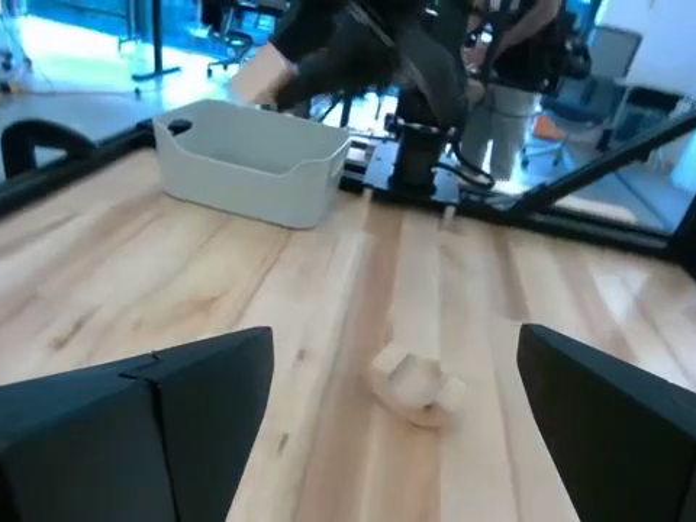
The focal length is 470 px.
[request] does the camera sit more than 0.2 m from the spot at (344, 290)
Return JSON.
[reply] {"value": true}
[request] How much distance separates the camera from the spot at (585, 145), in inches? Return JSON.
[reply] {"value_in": 142.5}
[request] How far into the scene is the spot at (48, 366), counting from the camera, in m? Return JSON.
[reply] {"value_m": 0.294}
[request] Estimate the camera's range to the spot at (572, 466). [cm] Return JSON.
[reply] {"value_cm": 8.4}
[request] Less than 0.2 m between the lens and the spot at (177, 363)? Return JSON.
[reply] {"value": true}
